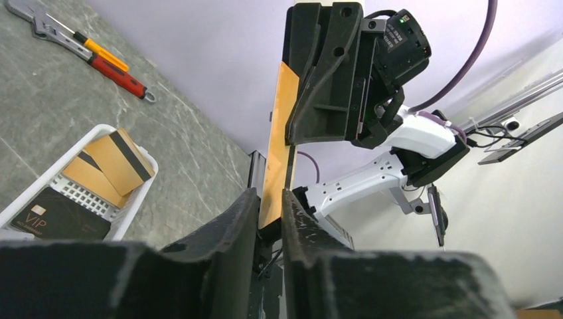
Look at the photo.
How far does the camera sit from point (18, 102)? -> about 0.373 meters
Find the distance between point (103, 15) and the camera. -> about 0.646 meters
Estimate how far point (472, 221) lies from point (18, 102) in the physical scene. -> about 1.638 meters
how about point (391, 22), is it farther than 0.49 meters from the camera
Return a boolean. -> false
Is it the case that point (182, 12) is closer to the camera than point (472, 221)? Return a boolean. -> true
